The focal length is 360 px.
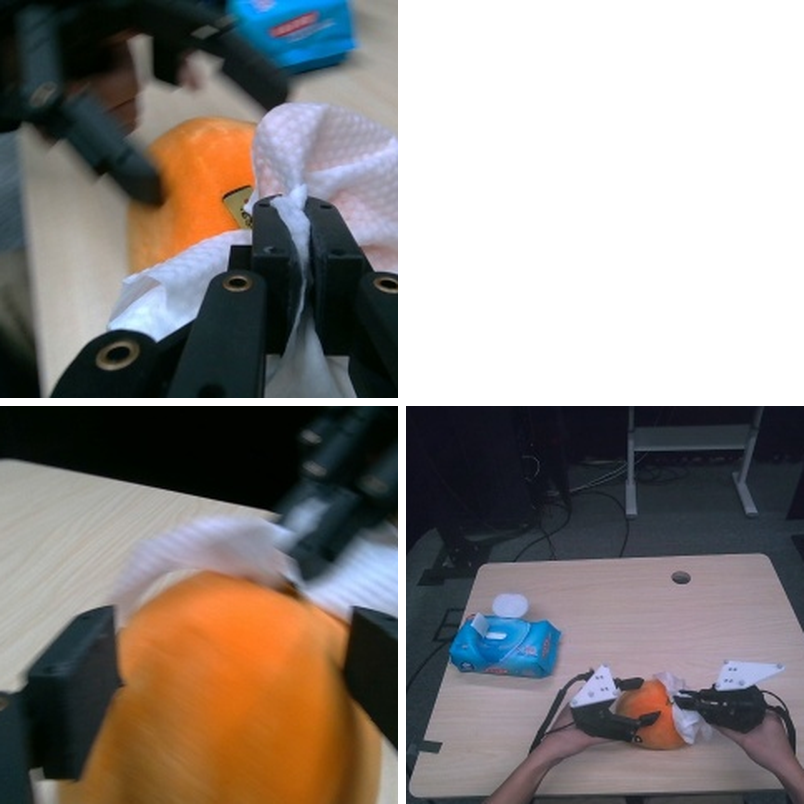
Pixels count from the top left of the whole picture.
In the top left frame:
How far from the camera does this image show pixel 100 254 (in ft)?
0.821

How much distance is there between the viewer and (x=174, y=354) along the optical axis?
6.6 centimetres

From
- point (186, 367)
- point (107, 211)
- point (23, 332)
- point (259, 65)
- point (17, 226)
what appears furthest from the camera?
point (17, 226)

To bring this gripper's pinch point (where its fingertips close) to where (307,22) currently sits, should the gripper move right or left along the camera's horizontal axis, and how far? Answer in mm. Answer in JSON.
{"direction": "right", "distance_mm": 77}

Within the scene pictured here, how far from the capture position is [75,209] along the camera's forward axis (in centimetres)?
28.3

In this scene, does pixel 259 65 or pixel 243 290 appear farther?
pixel 259 65

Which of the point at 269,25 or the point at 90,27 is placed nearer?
the point at 90,27

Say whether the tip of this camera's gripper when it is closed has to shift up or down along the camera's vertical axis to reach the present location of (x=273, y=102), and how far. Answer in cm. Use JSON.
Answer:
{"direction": "up", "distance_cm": 5.0}

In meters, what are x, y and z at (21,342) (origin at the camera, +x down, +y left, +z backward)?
(0.118, 0.144, -0.320)

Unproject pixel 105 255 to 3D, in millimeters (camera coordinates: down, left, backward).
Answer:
(38, 60, -249)

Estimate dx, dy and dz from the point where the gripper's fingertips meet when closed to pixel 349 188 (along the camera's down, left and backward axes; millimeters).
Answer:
(-10, -27, -13)

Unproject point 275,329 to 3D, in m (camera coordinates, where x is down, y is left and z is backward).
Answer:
(0.028, -0.016, -0.075)

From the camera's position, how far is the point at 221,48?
0.156m

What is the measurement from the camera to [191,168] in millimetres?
133

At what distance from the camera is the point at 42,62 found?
0.417 ft

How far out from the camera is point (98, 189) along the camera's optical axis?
0.965ft

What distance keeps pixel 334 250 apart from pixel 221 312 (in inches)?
1.10

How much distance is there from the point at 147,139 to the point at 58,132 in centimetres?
20.7

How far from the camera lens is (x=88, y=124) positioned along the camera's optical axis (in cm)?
11.6

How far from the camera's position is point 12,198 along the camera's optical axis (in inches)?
51.50

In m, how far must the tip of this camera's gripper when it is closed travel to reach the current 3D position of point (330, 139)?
0.033

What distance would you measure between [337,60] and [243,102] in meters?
0.115

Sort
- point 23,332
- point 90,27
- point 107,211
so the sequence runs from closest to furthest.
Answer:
1. point 90,27
2. point 107,211
3. point 23,332

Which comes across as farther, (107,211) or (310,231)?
(107,211)

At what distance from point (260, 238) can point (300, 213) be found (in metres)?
0.020

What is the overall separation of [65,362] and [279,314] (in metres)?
0.169

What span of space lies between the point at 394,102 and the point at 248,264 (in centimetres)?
30.1
